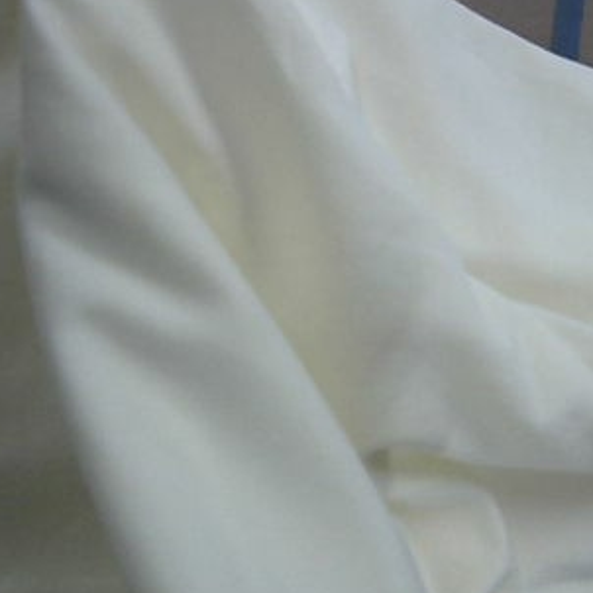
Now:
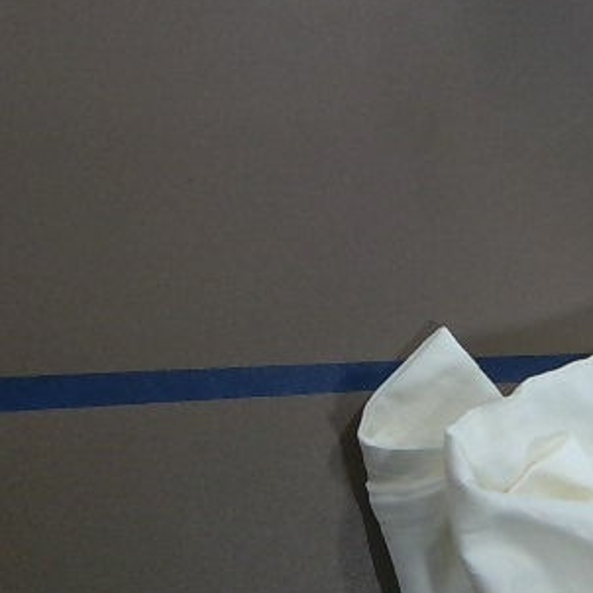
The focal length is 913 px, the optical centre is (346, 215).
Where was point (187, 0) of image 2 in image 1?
out of view
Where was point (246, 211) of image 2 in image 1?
out of view
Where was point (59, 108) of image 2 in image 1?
out of view
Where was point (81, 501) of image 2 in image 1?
out of view
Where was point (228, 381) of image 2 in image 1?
out of view
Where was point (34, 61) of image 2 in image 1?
out of view
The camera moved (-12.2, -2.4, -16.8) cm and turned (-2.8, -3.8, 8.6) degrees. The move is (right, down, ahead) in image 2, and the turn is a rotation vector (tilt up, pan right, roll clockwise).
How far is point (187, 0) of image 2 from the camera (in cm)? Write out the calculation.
Same point in image 1: out of view, so can't triangulate
Estimated depth: about 29.4 cm
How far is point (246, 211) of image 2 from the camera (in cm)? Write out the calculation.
Same point in image 1: out of view, so can't triangulate
Estimated depth: about 29.8 cm
